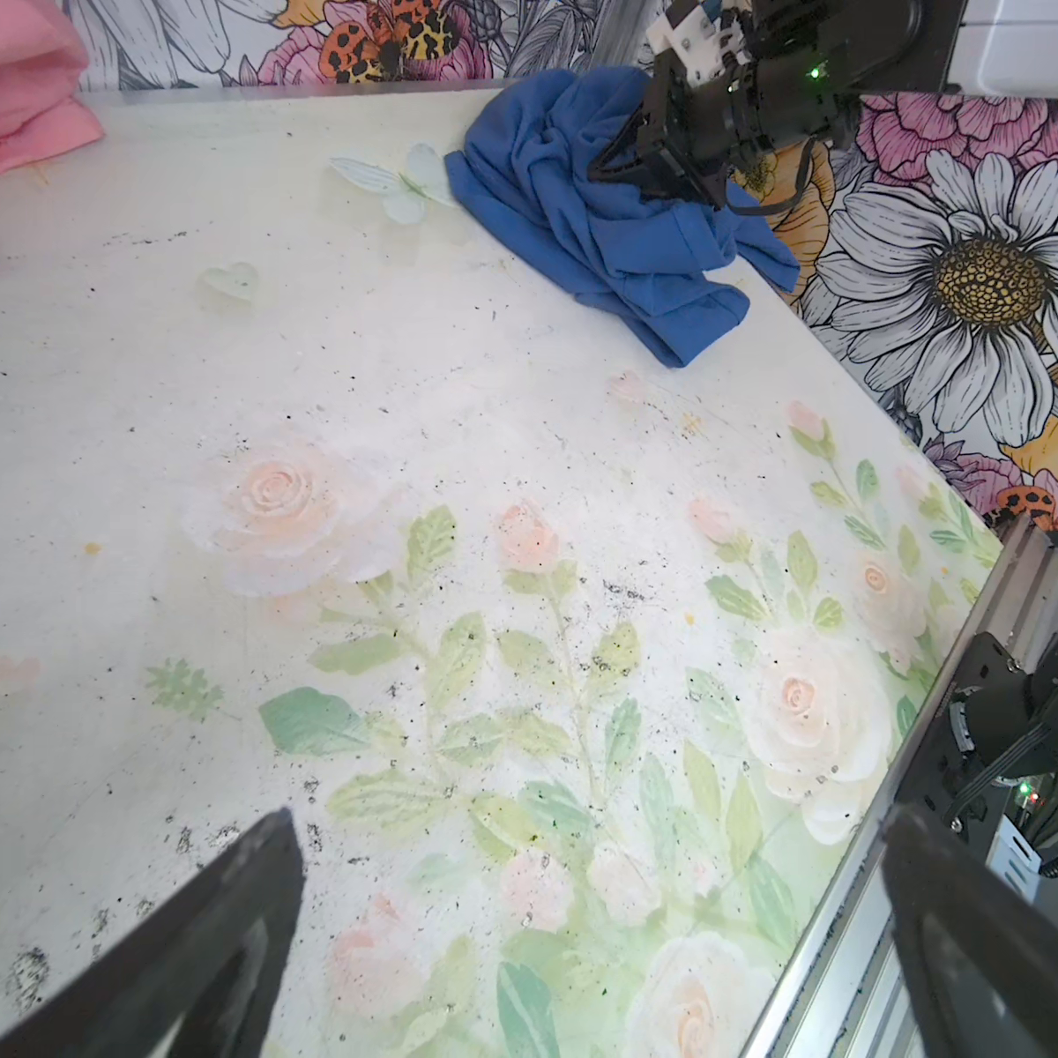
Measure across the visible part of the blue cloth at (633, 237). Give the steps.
Physical size ≈ 29.8 cm
Endpoints: (510, 87), (716, 338)
Size in pixels = √((716 - 510)² + (338 - 87)²) = 325 px
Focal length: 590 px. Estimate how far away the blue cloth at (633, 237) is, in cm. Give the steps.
Distance = focal length × physical size / size in pixels = 590 × 29.8 / 325 = 54.1 cm
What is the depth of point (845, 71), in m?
0.355
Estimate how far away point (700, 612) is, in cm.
43.4
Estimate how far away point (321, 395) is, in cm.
39.4
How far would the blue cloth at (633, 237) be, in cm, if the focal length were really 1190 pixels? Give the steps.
Distance = focal length × physical size / size in pixels = 1190 × 29.8 / 325 = 109.1 cm
